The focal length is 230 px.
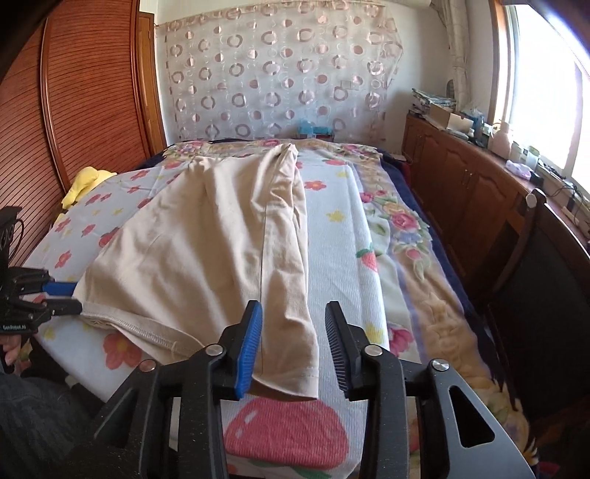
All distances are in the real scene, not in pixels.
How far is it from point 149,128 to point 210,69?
94.3 cm

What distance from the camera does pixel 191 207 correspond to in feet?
0.908

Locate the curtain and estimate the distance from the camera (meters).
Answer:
(280, 74), 1.537 meters

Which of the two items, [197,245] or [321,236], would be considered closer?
[197,245]

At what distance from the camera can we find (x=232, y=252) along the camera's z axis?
187 millimetres

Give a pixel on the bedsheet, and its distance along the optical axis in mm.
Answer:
(339, 265), 219 mm

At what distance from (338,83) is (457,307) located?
6.338ft

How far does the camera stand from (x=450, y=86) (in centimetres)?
128.4

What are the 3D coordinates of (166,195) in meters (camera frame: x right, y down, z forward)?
(-0.204, -0.089, 0.316)

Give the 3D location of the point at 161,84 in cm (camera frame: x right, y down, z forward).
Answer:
(-133.1, -167.4, 153.3)

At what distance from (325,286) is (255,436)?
0.450ft

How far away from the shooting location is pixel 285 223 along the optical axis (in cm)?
21.7

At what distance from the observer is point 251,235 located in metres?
0.209

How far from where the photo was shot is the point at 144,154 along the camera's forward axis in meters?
1.155

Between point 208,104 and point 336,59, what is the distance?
125.0 cm

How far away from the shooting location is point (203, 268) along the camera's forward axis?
0.627 ft

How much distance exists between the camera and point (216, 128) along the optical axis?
6.229 feet

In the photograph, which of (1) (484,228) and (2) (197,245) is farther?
(1) (484,228)

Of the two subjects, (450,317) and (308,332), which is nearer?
(308,332)
